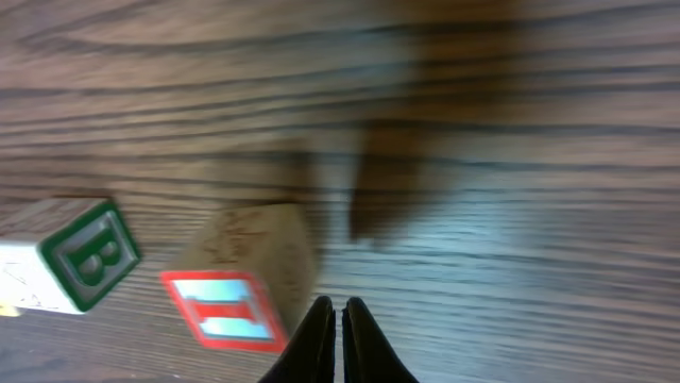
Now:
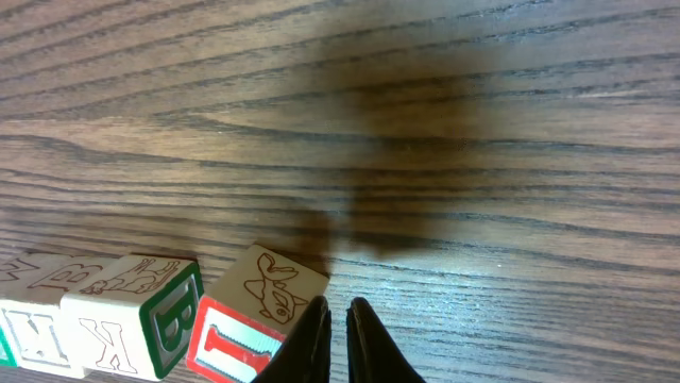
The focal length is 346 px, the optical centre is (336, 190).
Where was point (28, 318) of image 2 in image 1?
out of view
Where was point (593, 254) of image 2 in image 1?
[495, 157]
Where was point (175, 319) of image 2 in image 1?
[92, 256]
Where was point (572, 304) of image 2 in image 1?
[479, 214]
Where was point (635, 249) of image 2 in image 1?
[539, 147]
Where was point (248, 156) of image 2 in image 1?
[127, 80]
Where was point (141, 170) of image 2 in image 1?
[31, 107]
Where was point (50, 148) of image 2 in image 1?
out of view
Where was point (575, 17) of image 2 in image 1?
out of view
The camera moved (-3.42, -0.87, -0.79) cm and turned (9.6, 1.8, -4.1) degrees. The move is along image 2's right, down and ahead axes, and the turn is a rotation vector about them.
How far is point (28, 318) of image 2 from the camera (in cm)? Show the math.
In image 1: out of view, so can't triangulate
Depth by eye ≈ 11.4 cm
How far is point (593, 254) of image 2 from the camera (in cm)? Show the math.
In image 1: (495, 157)
Lens distortion: small
Corrected for the turn = (495, 157) rotated by (-9.6, -1.8, 4.1) degrees = (482, 226)
Shift in x = 482 - 593 = -111 px
Pixels from centre = 482 - 336 = 146 px
Depth = (focal length · move right - pixels from centre · move ahead) / shift = (346 · (-3.42) - 146 · (-0.79)) / (-111) = (-1183.32 - (-115.34)) / (-111) = -1067.98 / (-111) = 9.6 cm
